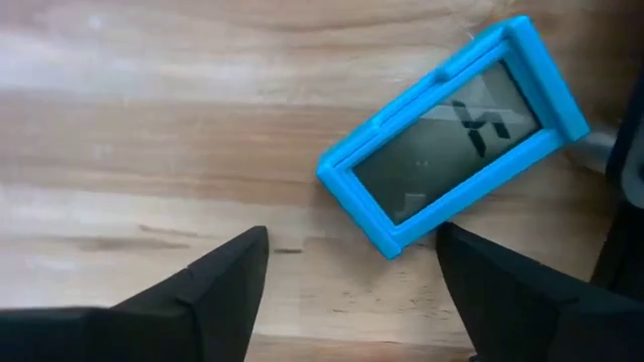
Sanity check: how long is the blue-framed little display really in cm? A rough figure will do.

6 cm

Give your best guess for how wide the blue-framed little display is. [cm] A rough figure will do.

4 cm

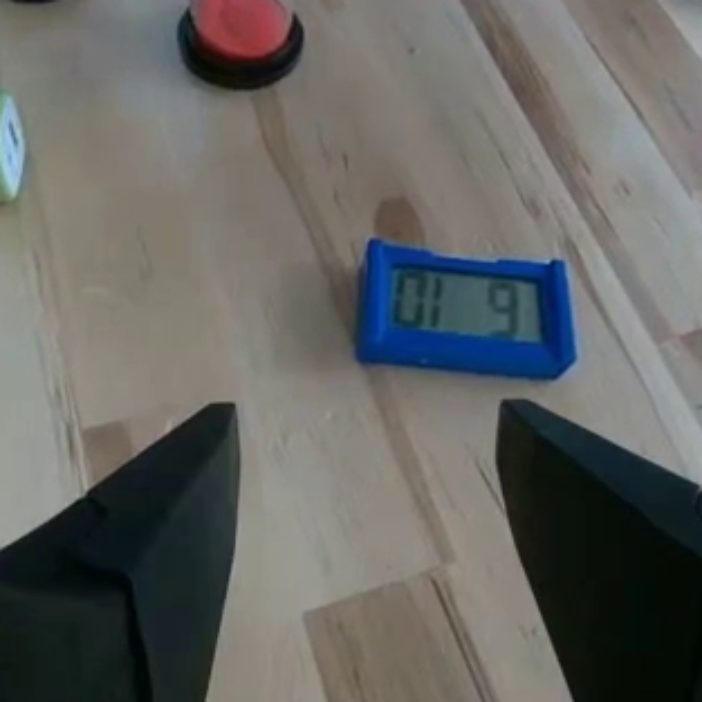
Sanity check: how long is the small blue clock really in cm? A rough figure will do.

6 cm

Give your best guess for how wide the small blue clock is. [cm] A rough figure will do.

3 cm

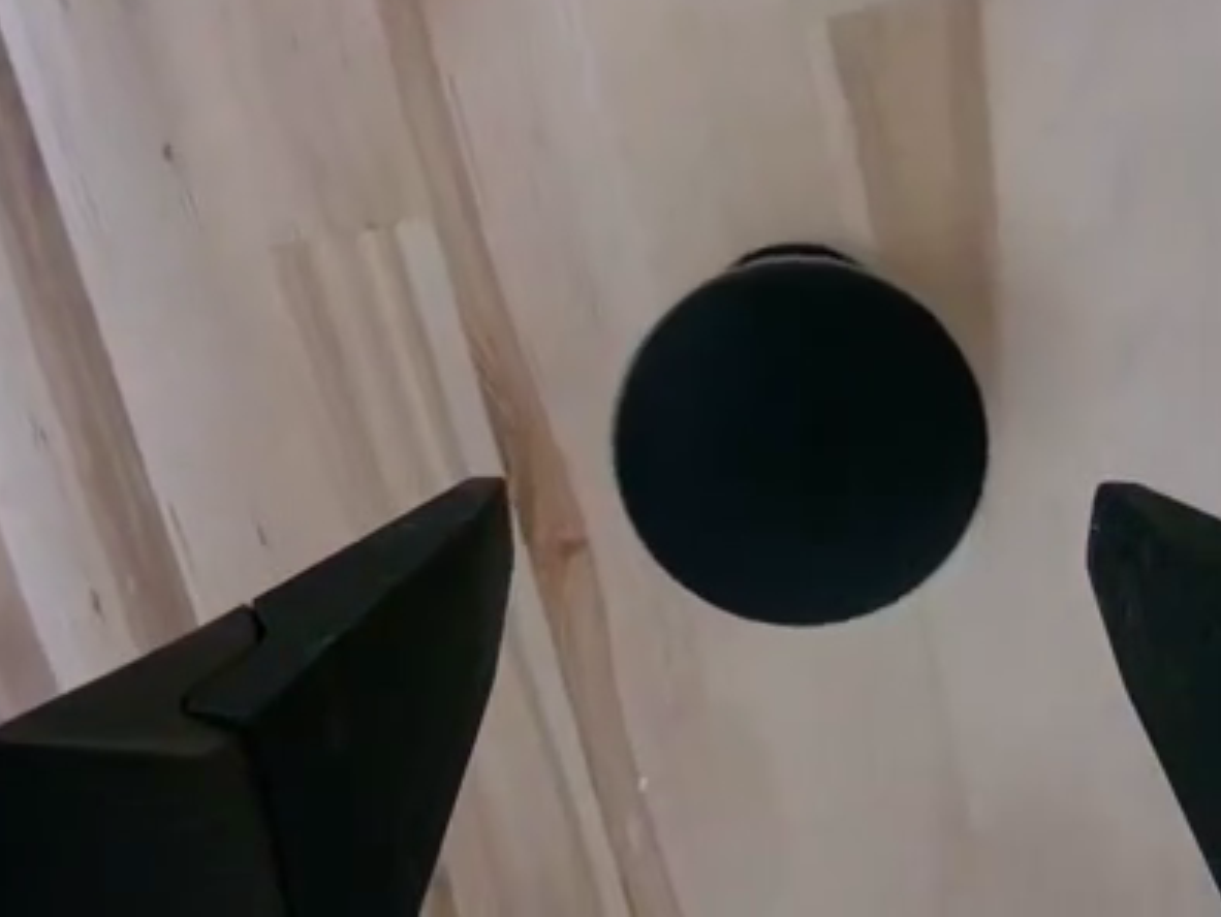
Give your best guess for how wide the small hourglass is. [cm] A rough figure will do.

5 cm

